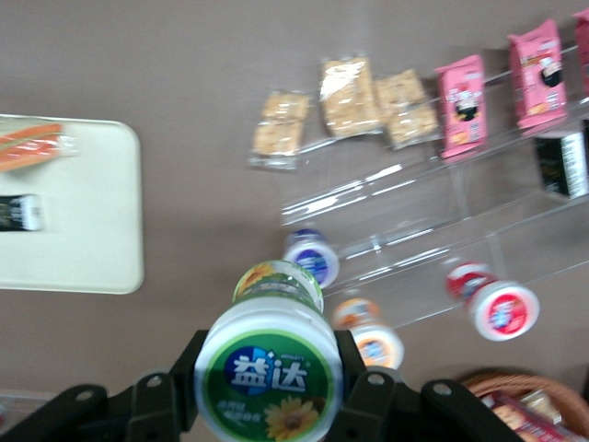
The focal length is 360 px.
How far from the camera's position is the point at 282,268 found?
0.194 meters

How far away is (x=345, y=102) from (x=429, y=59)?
0.145m

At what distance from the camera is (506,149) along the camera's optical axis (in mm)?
537

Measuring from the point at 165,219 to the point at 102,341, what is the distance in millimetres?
240

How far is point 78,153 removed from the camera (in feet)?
1.723

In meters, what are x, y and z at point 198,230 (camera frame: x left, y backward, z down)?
(0.156, -0.554, 0.014)

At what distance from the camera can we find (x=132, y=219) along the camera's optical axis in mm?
547

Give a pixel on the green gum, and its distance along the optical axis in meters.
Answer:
[269, 378], 0.122 meters

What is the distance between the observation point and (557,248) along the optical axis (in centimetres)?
57.1

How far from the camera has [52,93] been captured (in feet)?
1.672

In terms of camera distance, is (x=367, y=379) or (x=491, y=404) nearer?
(x=367, y=379)

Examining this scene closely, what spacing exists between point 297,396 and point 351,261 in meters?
0.452

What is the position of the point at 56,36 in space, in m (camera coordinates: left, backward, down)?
(0.341, -0.496, -0.261)

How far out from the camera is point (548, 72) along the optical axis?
17.76 inches

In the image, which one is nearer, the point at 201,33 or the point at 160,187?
the point at 201,33

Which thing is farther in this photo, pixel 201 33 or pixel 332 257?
pixel 201 33

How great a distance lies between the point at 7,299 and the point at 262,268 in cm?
59.4

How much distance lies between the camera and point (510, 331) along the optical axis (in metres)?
0.343

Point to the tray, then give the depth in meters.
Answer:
(74, 230), 0.549 meters
